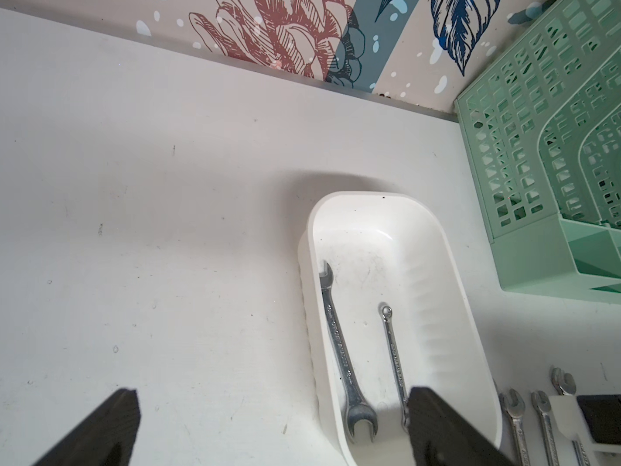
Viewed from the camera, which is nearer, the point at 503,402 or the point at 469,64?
the point at 503,402

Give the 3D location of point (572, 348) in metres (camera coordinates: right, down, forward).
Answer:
(0.354, 0.148, 0.449)

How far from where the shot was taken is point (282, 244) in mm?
345

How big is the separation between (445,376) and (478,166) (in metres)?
0.323

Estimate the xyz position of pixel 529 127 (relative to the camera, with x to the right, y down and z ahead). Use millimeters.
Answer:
(296, -136, 443)

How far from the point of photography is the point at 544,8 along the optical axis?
46.5cm

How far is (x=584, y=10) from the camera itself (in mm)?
405

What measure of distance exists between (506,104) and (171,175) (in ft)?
1.617

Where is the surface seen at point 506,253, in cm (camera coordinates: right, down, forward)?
(26.4, 2.6, 43.8)

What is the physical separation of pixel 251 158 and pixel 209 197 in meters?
0.079

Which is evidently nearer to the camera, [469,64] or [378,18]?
[378,18]

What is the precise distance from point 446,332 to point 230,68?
42.2cm

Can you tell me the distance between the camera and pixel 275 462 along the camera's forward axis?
26.5 centimetres

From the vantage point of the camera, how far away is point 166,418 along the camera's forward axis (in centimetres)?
24.4

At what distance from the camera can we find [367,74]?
1.673 ft

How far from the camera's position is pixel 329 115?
0.449 meters

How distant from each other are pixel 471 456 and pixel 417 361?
305mm

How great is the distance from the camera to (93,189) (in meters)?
0.287

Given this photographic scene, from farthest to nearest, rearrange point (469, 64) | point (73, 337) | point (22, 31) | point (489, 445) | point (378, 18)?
point (469, 64)
point (378, 18)
point (22, 31)
point (73, 337)
point (489, 445)

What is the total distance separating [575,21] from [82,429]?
1.954 feet

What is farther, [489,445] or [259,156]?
[259,156]

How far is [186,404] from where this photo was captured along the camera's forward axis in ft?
0.832

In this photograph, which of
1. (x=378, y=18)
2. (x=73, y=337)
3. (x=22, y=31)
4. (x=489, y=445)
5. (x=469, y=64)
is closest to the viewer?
(x=489, y=445)
